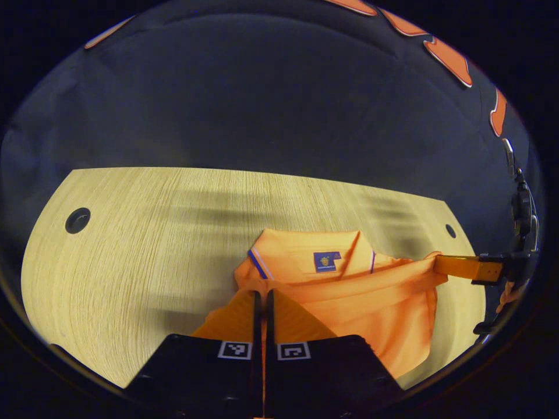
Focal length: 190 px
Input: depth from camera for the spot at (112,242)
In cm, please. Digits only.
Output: 17.7
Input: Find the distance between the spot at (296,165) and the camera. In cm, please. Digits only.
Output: 33.4
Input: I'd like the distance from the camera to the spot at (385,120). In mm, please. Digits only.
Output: 238
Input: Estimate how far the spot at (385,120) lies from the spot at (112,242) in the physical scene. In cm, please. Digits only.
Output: 46.9
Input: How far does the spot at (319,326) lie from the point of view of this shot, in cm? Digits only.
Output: 8.7
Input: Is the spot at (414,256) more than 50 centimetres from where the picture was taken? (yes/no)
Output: No.
